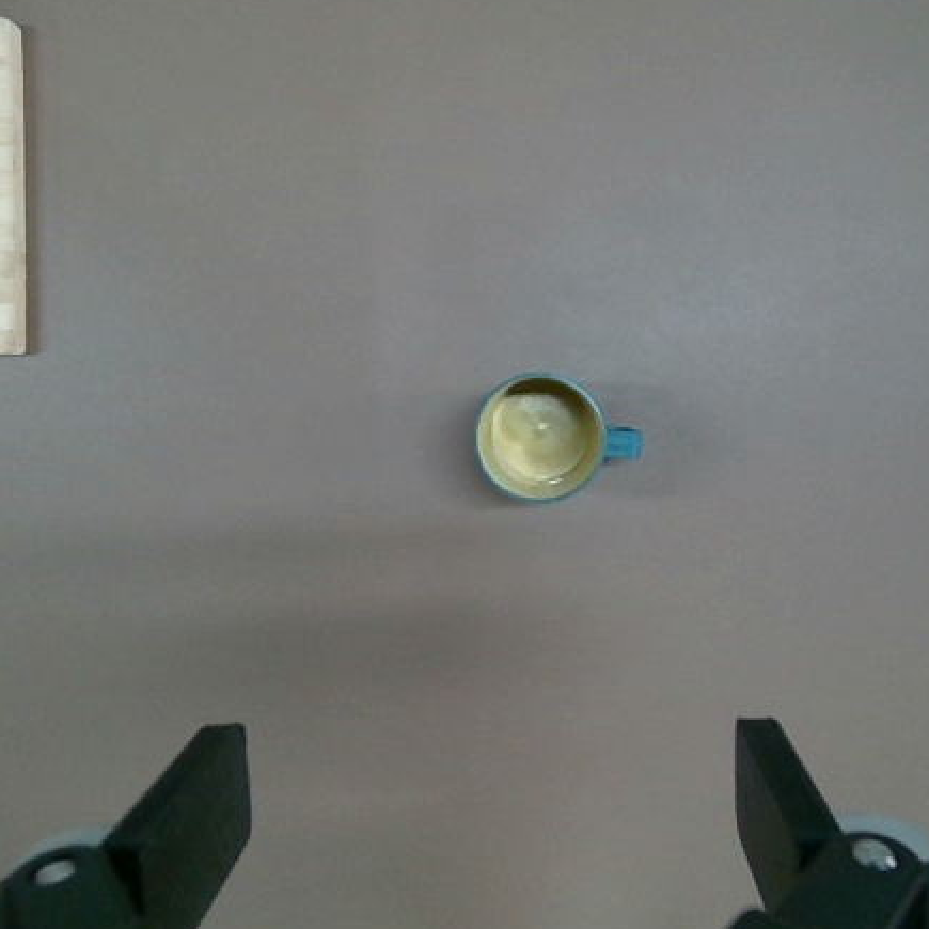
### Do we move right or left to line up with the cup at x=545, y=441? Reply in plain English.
Relative to the gripper, the cup at x=545, y=441 is on the right.

